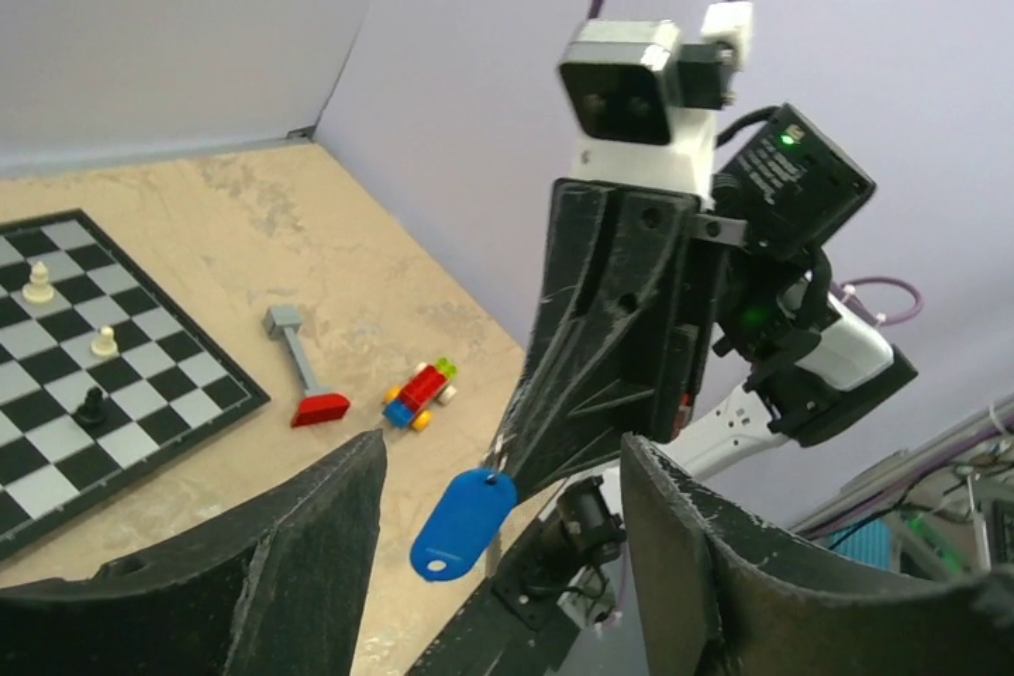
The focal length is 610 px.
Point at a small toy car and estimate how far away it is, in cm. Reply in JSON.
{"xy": [427, 387], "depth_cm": 74.2}
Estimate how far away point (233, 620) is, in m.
0.068
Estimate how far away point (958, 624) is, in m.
0.037
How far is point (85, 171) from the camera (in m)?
0.748
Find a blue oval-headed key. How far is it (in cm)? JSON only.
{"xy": [473, 507], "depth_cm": 19.1}
